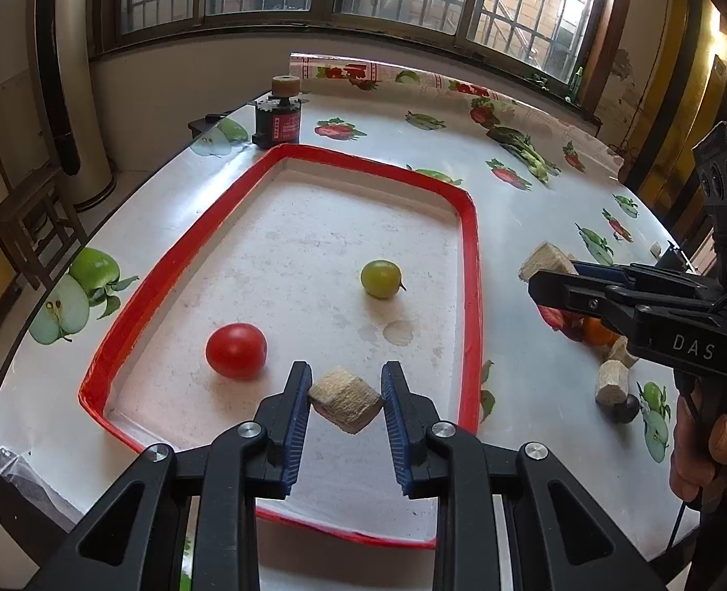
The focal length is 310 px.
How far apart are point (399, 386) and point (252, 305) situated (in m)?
0.13

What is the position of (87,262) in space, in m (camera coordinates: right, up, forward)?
(-0.213, 0.025, 0.170)

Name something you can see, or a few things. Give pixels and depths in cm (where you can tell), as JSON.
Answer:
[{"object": "green tomato", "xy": [381, 278], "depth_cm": 20.6}, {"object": "red tomato", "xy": [236, 344], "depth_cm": 14.9}, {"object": "red-rimmed tray", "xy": [470, 261], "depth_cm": 23.8}, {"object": "dark round fruit", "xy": [624, 408]}]

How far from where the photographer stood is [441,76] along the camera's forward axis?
0.47m

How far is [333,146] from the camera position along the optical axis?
37.0cm

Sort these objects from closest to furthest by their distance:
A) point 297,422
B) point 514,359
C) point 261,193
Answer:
point 297,422 < point 514,359 < point 261,193

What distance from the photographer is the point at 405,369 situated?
0.19 meters

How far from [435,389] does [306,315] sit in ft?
0.31

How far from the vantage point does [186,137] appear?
4.434 feet

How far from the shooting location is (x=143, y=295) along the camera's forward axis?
15.6cm

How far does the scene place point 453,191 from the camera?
11.51 inches

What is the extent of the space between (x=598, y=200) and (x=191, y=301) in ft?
2.30

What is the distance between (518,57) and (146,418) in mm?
1784

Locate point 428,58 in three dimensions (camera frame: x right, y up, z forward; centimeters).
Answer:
(29.1, 98.4, 100.8)

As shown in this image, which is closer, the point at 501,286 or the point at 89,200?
the point at 501,286

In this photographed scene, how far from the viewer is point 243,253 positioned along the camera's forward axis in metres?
0.23

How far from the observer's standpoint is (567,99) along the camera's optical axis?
0.98m

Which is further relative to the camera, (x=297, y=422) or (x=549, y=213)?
(x=549, y=213)
